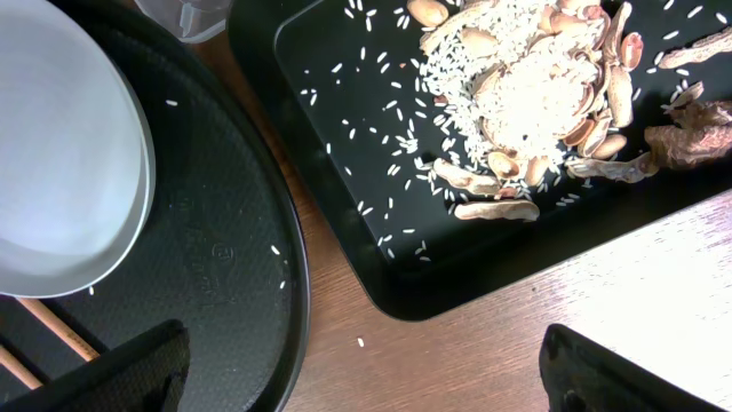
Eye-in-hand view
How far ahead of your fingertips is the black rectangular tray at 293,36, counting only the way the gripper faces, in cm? 15.5 cm.
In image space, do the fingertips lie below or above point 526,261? Below.
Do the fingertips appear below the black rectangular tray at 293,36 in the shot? Yes.
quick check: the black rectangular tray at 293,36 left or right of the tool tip Left.
